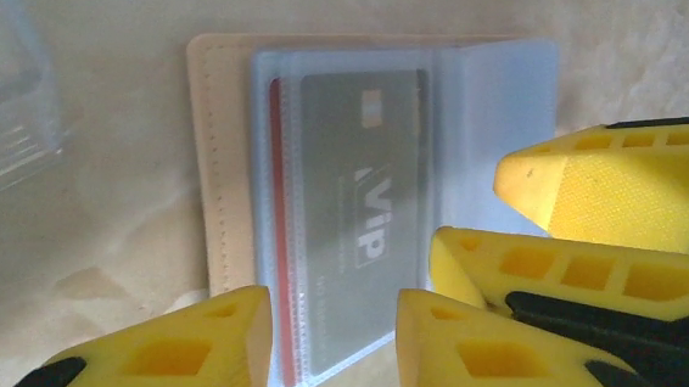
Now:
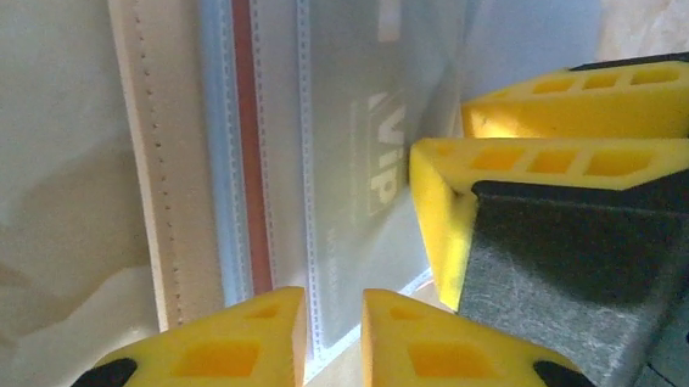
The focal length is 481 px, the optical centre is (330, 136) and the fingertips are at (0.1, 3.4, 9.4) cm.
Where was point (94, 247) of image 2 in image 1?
[173, 272]
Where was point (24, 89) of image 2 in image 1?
[136, 160]
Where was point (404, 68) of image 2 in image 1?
[388, 147]
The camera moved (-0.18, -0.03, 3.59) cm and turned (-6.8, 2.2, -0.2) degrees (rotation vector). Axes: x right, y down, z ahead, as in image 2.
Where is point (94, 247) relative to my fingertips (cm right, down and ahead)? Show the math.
In image 1: (173, 272)
Lens distortion: small
Corrected for the turn = (173, 272) rotated by (6.8, -2.2, 0.2) degrees = (156, 213)
Parallax in x = 156 − 94 = 62 px
Pixels from centre = 156 − 330 = -174 px
Depth = (focal length × move right − pixels from centre × move ahead) / parallax = (481 × (-0.18) − (-174) × 3.59) / 62 = (-86.58 − (-624.66)) / 62 = 538.08 / 62 = 8.7 cm
Right of the camera = (x − centre x) × depth / focal length = (94 − 330) × 8.7 / 481 = -4.3 cm
Down from the camera = (y − centre y) × depth / focal length = (247 − 136) × 8.7 / 481 = 2.0 cm
Offset = (right, down, depth) − fingertips = (-4.3, 2.0, 8.7) − (0.1, 3.4, 9.4) = (-4.4, -1.4, -0.7) cm
Between the fingers? maybe
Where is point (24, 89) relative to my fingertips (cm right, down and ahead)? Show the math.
In image 1: (136, 160)
Lens distortion: small
Corrected for the turn = (136, 160) rotated by (6.8, -2.2, 0.2) degrees = (114, 102)
Parallax in x = 114 − 24 = 90 px
Pixels from centre = 114 − 330 = -216 px
Depth = (focal length × move right − pixels from centre × move ahead) / parallax = (481 × (-0.18) − (-216) × 3.59) / 90 = (-86.58 − (-775.44)) / 90 = 688.86 / 90 = 7.7 cm
Right of the camera = (x − centre x) × depth / focal length = (24 − 330) × 7.7 / 481 = -4.9 cm
Down from the camera = (y − centre y) × depth / focal length = (89 − 136) × 7.7 / 481 = -0.8 cm
Offset = (right, down, depth) − fingertips = (-4.9, -0.8, 7.7) − (0.1, 3.4, 9.4) = (-5.0, -4.2, -1.7) cm
Between the fingers? no
